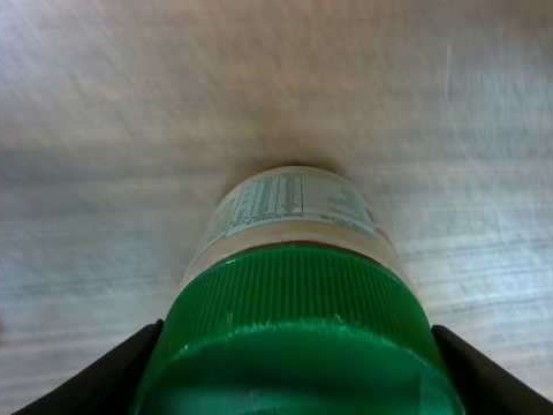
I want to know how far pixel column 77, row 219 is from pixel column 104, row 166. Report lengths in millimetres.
24 mm

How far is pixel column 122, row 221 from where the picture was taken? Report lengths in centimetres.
14.4 cm

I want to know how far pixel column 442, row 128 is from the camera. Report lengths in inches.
5.4 in

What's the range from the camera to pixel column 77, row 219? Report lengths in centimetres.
14.3 cm

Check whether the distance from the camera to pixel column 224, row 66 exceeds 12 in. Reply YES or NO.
NO

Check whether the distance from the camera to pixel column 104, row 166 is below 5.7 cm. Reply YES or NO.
NO

